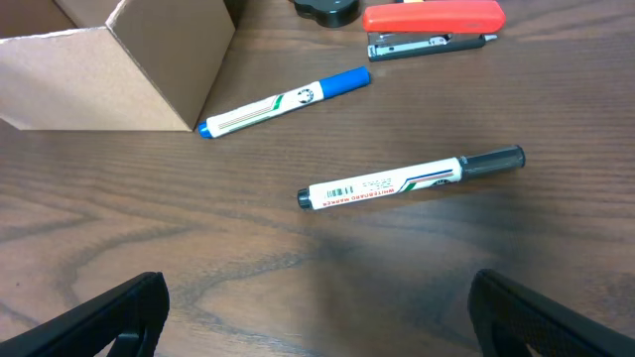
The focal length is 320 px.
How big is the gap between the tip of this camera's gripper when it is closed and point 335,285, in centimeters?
9.5

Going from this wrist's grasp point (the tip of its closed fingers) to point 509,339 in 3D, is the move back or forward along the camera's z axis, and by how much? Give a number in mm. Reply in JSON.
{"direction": "back", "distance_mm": 18}

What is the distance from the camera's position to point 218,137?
0.851ft

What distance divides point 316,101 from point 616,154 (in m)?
0.20

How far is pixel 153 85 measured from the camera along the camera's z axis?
0.22 m

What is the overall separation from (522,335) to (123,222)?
0.813 feet

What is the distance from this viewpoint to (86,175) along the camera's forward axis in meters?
0.27

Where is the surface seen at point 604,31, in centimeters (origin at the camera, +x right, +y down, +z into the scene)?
(22.1, -11.1, 24.3)

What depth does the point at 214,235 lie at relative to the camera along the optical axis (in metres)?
0.21

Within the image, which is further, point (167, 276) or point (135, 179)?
point (135, 179)

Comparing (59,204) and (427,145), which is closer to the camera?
(427,145)

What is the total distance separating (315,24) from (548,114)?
0.699 ft

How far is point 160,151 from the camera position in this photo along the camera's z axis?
0.26 meters

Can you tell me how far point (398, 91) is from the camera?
9.83 inches

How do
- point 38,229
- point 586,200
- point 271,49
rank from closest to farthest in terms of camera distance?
point 586,200 → point 38,229 → point 271,49

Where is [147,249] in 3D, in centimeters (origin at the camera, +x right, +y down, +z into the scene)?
(-11.4, 5.0, 21.9)

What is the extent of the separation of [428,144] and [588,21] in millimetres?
172

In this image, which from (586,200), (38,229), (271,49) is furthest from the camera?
(271,49)

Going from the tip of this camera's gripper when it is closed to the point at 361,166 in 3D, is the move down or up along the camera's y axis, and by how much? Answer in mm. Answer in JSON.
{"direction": "up", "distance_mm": 42}

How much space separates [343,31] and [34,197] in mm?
302

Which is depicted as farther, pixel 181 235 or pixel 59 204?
pixel 59 204

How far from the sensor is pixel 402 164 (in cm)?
21.7

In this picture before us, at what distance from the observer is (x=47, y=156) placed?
0.936 ft

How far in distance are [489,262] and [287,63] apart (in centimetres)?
22.3

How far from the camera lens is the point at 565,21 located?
0.26 meters

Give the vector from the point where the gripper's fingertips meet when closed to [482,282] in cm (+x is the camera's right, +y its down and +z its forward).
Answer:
(4.6, -0.6, -0.7)

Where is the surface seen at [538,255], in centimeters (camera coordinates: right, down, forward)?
(12.2, 4.3, 17.4)
